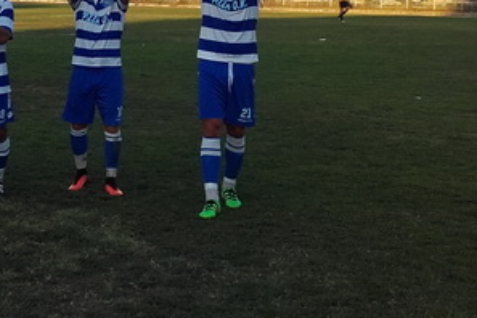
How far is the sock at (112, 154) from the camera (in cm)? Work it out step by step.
Endpoints: (113, 130), (113, 178)
True size ≈ 35.0 cm
Apparent size = 178 − 130 = 48 px
Focal length ≈ 1230 px
Depth = focal length × true size / apparent size = 1230 × 35.0 / 48 = 896.9 cm
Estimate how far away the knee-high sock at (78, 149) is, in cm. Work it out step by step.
Endpoints: (79, 128), (80, 170)
True size ≈ 31.5 cm
Apparent size = √((80 − 79)² + (170 − 128)²) = 42 px
Depth = focal length × true size / apparent size = 1230 × 31.5 / 42 = 922.5 cm
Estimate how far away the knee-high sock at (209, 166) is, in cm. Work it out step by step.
Endpoints: (211, 137), (210, 191)
True size ≈ 36.3 cm
Apparent size = √((211 − 210)² + (191 − 137)²) = 54 px
Depth = focal length × true size / apparent size = 1230 × 36.3 / 54 = 826.8 cm
